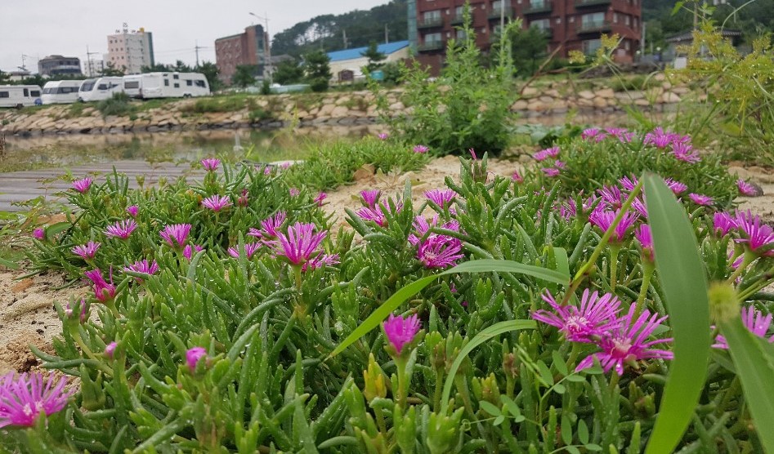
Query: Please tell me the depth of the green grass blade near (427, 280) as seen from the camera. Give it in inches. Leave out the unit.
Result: 13.2
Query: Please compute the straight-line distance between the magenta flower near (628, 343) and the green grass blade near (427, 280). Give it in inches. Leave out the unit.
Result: 3.7
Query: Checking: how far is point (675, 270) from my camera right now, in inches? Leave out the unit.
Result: 12.8
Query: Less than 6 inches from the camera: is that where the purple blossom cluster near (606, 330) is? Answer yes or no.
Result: no
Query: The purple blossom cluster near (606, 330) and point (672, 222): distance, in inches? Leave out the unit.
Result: 2.2
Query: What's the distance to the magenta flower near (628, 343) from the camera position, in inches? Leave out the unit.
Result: 13.1
